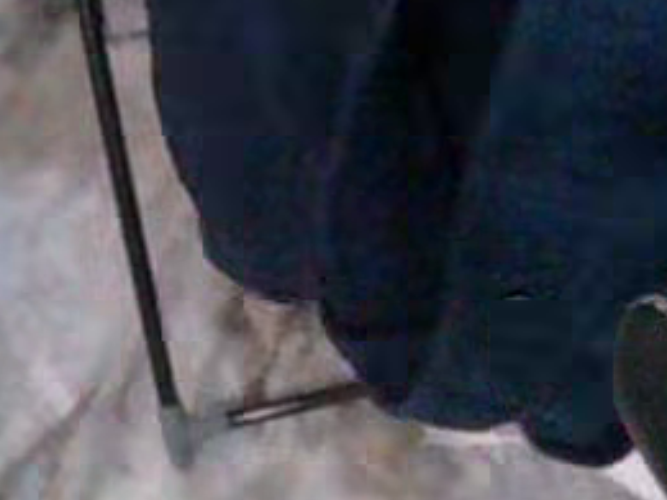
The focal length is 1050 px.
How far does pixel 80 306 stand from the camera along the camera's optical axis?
1.038m

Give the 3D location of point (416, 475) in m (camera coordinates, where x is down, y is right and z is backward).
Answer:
(0.195, 0.071, -0.909)

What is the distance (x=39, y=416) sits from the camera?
94.4cm

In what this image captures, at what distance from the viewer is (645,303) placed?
0.327ft

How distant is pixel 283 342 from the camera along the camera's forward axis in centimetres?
101.0

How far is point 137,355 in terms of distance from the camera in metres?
0.996

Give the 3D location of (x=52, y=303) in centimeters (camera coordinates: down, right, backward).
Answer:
(5.5, -28.3, -104.0)

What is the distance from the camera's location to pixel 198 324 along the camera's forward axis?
1.025 metres

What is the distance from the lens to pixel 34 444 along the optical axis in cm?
92.4

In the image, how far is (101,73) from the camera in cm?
74.5

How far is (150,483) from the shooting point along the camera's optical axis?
0.899 m
